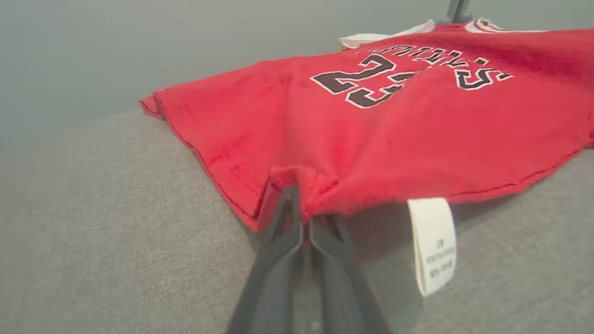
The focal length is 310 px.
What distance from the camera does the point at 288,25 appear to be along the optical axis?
54.1 cm

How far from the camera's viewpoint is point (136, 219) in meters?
0.204

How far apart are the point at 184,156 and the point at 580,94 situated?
301 mm

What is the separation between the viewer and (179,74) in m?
0.525

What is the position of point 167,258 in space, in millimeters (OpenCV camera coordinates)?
(-72, 51, 183)

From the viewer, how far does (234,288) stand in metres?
0.169

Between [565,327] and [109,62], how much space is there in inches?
22.15

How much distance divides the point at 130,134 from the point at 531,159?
0.964 ft

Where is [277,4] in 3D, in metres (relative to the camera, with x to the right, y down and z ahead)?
(-0.032, -0.266, 0.505)

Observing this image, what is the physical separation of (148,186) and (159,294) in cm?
7.9

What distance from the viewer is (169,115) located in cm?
26.3

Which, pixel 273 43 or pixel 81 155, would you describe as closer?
pixel 81 155

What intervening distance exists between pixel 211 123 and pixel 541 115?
0.246 m

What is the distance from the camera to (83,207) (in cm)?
21.4

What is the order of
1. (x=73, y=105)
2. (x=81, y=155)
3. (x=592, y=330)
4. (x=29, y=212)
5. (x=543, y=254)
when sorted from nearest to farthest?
1. (x=592, y=330)
2. (x=543, y=254)
3. (x=29, y=212)
4. (x=81, y=155)
5. (x=73, y=105)

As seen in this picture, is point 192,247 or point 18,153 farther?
point 18,153

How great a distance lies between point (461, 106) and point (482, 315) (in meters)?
0.137

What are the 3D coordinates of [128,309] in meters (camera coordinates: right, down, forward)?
(-0.085, 0.072, 0.166)

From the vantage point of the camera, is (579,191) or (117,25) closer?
(579,191)

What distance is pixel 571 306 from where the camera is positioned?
0.484 feet

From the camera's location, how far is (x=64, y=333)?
0.160 metres

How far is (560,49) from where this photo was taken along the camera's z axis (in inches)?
9.14

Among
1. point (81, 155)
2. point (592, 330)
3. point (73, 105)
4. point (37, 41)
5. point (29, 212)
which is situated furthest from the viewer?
point (73, 105)
